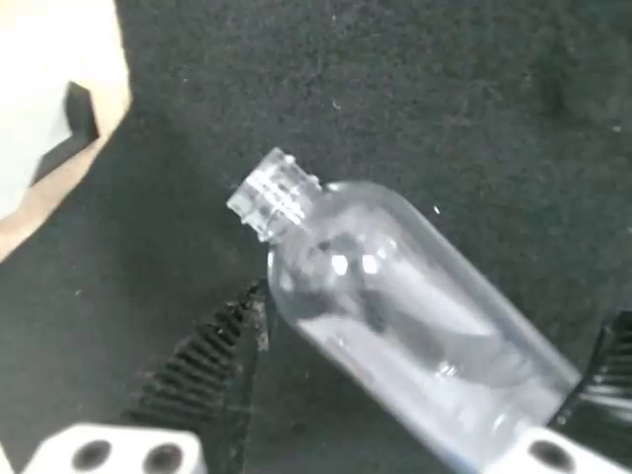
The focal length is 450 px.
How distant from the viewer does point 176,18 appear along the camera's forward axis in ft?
0.391

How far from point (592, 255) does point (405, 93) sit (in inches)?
3.22

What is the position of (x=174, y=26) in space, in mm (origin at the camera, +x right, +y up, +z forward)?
(-36, 55, 120)

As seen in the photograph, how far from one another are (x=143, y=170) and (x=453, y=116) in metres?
0.094

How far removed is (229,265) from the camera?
15.4 centimetres

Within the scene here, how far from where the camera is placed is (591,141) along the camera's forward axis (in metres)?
0.128

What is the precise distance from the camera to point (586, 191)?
0.135 metres

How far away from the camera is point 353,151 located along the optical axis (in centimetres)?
13.1

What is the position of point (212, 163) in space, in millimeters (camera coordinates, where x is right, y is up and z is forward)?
(-30, 21, 137)

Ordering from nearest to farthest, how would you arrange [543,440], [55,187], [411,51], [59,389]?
1. [543,440]
2. [411,51]
3. [55,187]
4. [59,389]

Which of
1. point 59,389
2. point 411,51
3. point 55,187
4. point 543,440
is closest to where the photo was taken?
point 543,440

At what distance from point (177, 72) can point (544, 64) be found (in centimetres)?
9.9

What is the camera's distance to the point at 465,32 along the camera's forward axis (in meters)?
0.116

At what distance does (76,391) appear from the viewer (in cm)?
18.5

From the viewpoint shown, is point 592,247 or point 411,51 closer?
point 411,51

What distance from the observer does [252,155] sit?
0.135 metres

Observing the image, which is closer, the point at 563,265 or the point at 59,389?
the point at 563,265

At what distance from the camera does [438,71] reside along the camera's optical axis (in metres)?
0.120

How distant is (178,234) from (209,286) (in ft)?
0.073

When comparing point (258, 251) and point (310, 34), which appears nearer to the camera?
point (310, 34)

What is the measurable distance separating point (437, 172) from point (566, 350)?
0.084m

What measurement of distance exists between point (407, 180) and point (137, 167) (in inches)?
3.26

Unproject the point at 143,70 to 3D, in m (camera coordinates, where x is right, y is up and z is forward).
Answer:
(-0.047, 0.045, 0.126)
